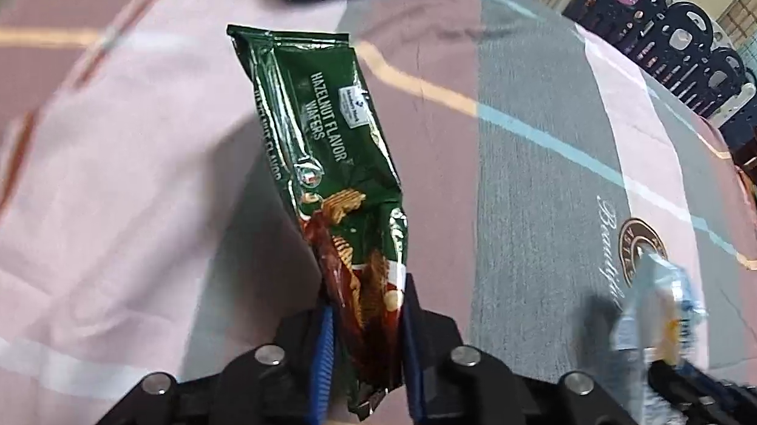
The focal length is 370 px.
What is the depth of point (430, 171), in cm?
20.5
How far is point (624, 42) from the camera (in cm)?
124.4
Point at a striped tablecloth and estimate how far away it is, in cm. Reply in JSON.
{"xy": [77, 179], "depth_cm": 14.2}
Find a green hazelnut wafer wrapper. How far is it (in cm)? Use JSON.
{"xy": [320, 131], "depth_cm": 12.3}
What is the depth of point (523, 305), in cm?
18.1
